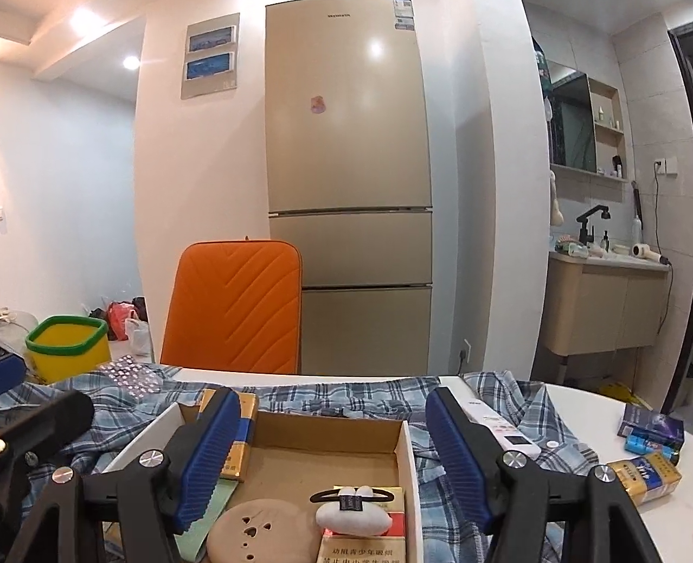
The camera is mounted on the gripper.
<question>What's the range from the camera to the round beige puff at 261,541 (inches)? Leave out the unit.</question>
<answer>7</answer>
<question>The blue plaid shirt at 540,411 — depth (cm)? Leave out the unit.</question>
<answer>31</answer>
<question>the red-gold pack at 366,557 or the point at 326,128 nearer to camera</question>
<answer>red-gold pack at 366,557</answer>
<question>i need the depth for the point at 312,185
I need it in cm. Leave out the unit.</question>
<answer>101</answer>
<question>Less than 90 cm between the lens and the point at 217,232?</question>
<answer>no</answer>
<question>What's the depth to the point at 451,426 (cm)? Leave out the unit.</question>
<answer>9</answer>
